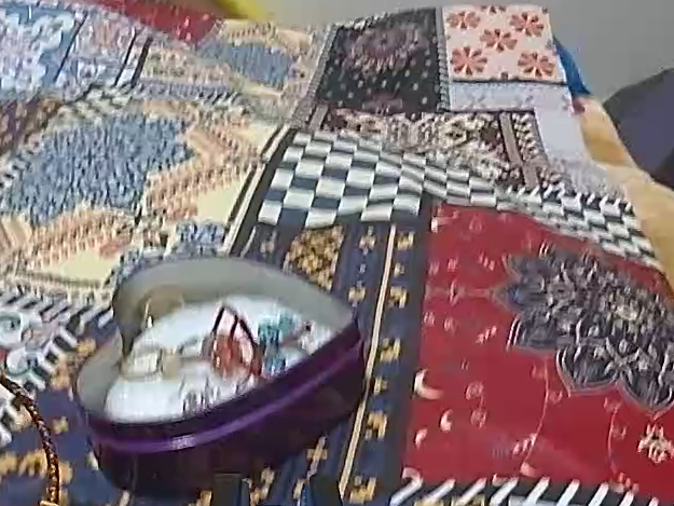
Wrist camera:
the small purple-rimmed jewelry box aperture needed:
95 millimetres
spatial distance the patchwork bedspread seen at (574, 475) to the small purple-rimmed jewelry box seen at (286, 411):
96 millimetres
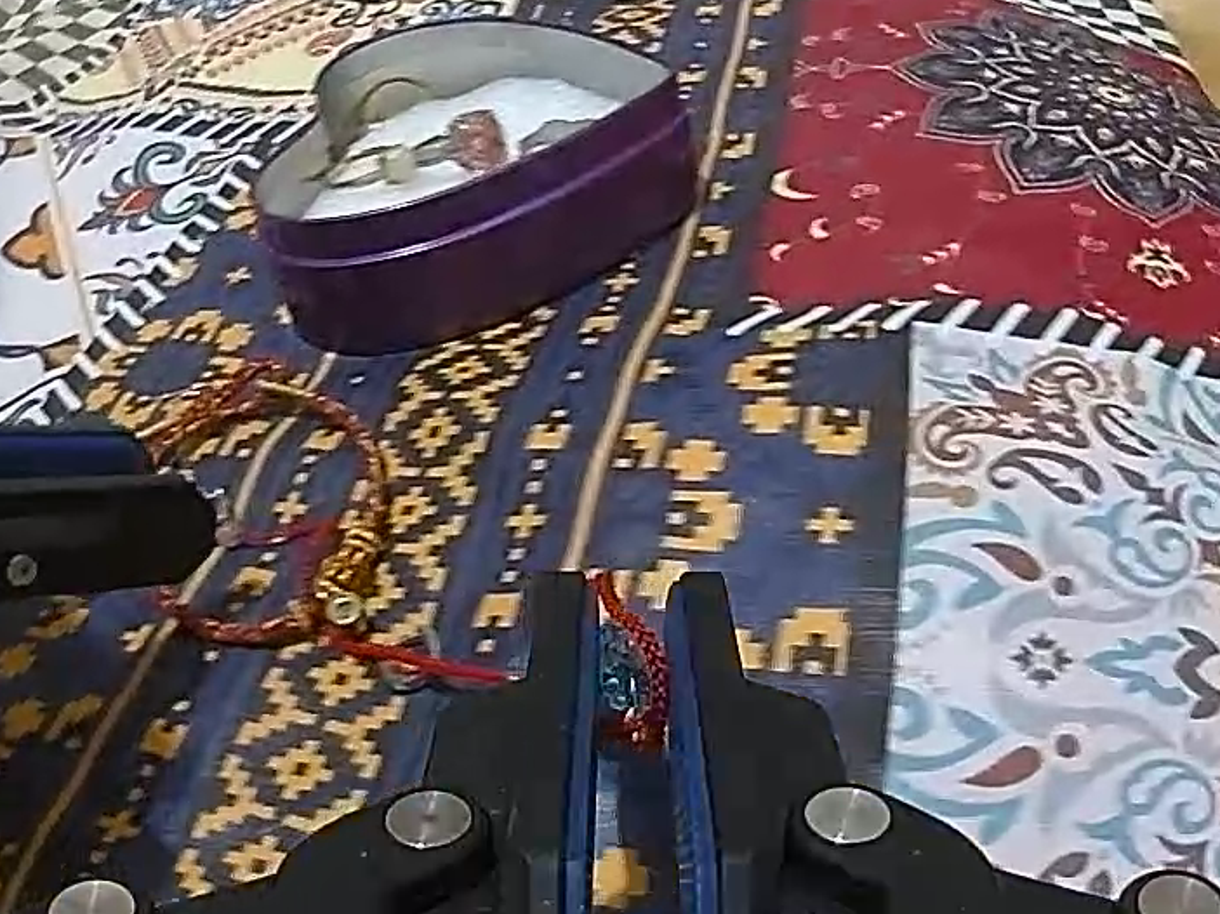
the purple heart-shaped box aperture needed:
97 millimetres
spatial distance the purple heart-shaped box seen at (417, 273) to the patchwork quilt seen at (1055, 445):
128 millimetres
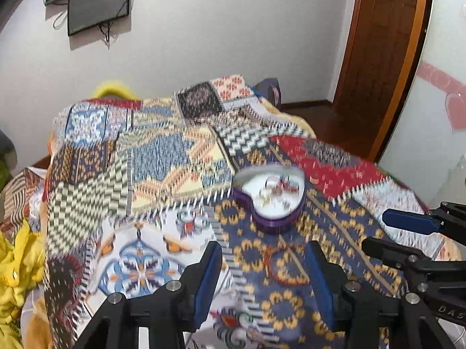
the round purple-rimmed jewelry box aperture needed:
89 millimetres
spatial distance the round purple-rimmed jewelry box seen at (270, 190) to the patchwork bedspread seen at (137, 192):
206 millimetres
